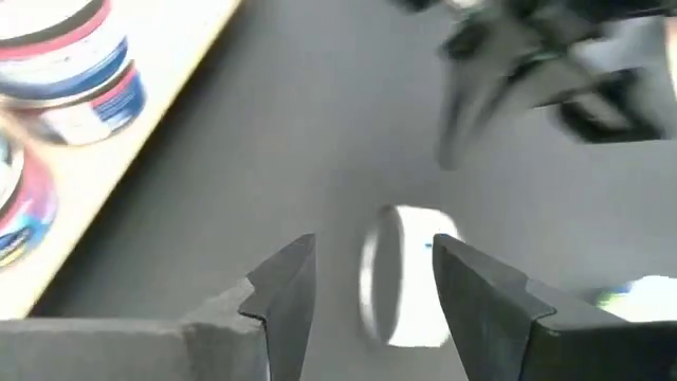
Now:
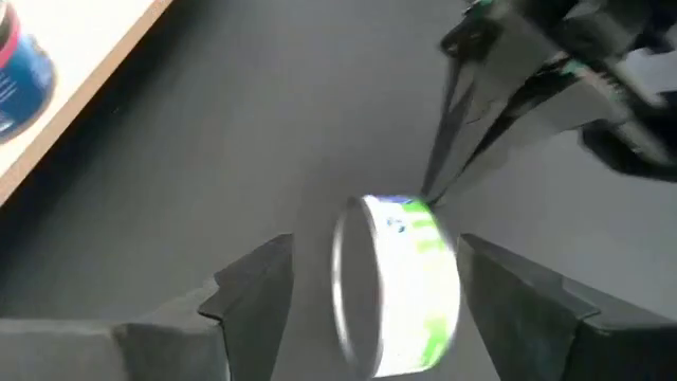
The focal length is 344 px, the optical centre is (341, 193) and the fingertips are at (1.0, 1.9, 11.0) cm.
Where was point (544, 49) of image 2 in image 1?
[523, 42]
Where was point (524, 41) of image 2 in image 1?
[508, 38]
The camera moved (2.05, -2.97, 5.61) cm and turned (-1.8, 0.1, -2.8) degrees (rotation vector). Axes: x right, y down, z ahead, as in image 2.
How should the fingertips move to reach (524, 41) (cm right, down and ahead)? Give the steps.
In image 1: (508, 38)
Lens distortion: small, but there's too little parallax to triangulate reliably
Depth: about 12.7 cm
Right of the camera = (x - centre x) * depth / focal length = (524 - 341) * 12.7 / 344 = 6.8 cm
Down from the camera = (y - centre y) * depth / focal length = (41 - 193) * 12.7 / 344 = -5.6 cm
Offset = (right, down, depth) - fingertips = (6.8, -5.6, 12.7) - (1.0, 1.9, 11.0) = (5.8, -7.5, 1.7) cm
Between the fingers? no
